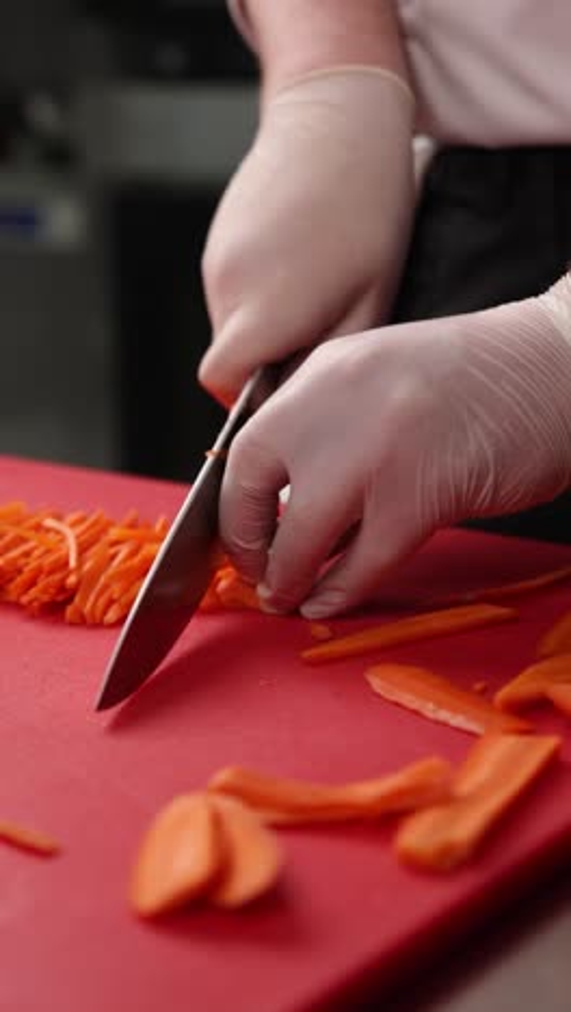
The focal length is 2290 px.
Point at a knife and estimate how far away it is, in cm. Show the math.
Pixel: (178, 565)
Edge pixels: (104, 708), (269, 366)
Apparent span = √((269 - 104)² + (708 - 366)²) = 380 px
True span ≈ 12.6 cm
Distance from the camera = focal length · true span / apparent span = 2290 · 12.6 / 380 = 75.9 cm
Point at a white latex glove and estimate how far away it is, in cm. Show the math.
Pixel: (312, 223)
Edge pixels: (226, 401), (381, 72)
Apparent span = √((381 - 226)² + (401 - 72)²) = 364 px
True span ≈ 14.4 cm
Distance from the camera = focal length · true span / apparent span = 2290 · 14.4 / 364 = 90.6 cm
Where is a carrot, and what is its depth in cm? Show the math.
Pixel: (336, 796)
Edge pixels: (210, 790), (448, 788)
Apparent span = √((448 - 210)² + (790 - 788)²) = 238 px
True span ≈ 6.5 cm
Distance from the camera = focal length · true span / apparent span = 2290 · 6.5 / 238 = 62.5 cm
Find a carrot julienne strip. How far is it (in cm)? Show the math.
Pixel: (409, 632)
Edge pixels: (301, 656), (511, 608)
Apparent span = √((511 - 301)² + (656 - 608)²) = 215 px
True span ≈ 7.2 cm
Distance from the camera = focal length · true span / apparent span = 2290 · 7.2 / 215 = 76.7 cm
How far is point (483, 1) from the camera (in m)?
0.899
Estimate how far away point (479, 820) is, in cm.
62.1
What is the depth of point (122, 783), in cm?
66.5
